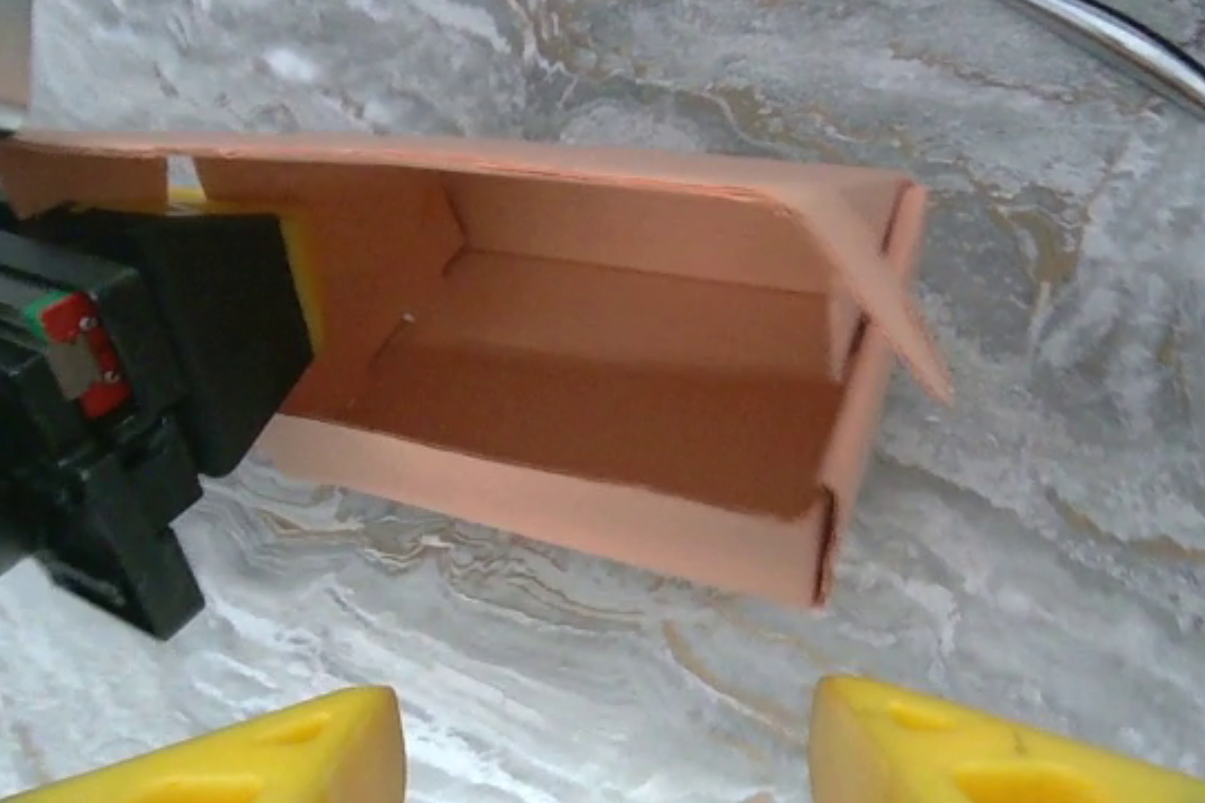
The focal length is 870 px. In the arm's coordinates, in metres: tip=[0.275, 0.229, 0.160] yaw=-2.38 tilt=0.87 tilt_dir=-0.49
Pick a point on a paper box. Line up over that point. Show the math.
Paper box: at (619, 410)
Going straight down, the gripper lands at: (810, 730)
Gap right in the picture ≈ -0.041 m
Gap up in the picture ≈ 0.086 m
Picture right, in the arm's axes = (cos(yaw), sin(yaw)) = (cos(-2.38), sin(-2.38)) = (-0.724, -0.690)
Picture up, in the arm's axes = (-sin(yaw), cos(yaw)) = (0.690, -0.724)
Move = gap right * picture right + gap up * picture up = -0.041 * (-0.724, -0.690) + 0.086 * (0.690, -0.724) = (0.089, -0.034) m
Goal = tip + move = (0.275, 0.229) + (0.089, -0.034) = (0.364, 0.195) m
Length of the move = sqrt(0.089^2 + (-0.034)^2) = 0.095 m
Lined up before moving (within 0.02 m)? 0.095 >= 0.02, so no
